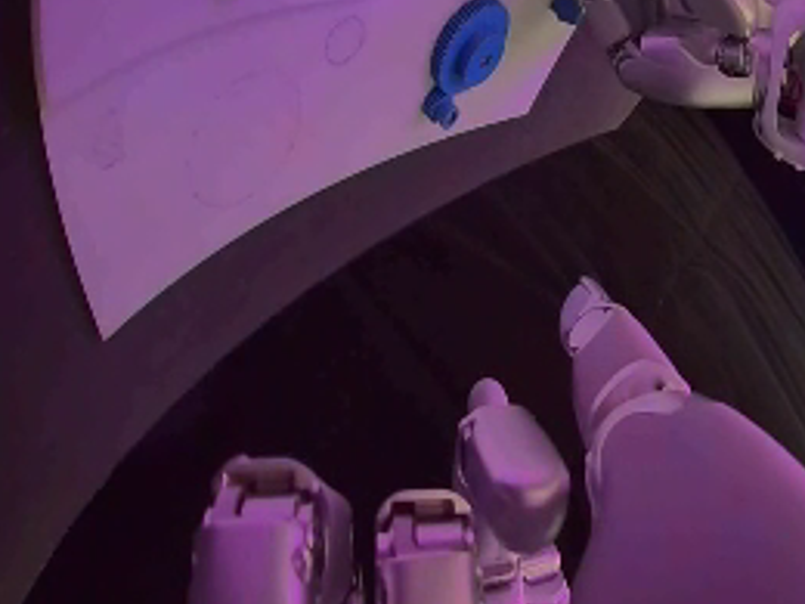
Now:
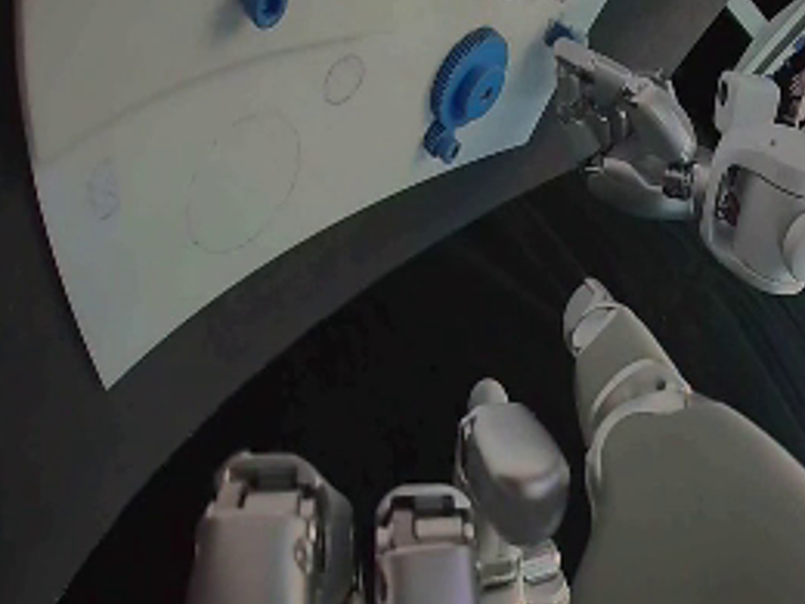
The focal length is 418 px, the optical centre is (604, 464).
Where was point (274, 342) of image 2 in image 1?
[270, 302]
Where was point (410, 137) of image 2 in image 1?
[409, 101]
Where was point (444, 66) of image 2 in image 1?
[444, 32]
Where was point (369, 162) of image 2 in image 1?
[369, 125]
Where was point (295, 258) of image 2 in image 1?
[293, 218]
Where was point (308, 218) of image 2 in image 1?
[306, 177]
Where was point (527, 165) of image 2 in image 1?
[528, 137]
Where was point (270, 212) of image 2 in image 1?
[270, 169]
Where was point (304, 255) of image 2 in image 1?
[303, 216]
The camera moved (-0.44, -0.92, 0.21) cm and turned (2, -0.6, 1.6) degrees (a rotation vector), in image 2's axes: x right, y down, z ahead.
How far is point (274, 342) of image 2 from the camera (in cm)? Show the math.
In image 1: (270, 302)
Lens distortion: too large to triangulate
Estimated depth ≈ 25.3 cm
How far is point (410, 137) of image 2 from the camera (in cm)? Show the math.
In image 1: (409, 101)
Lens distortion: too large to triangulate
Estimated depth ≈ 22.7 cm
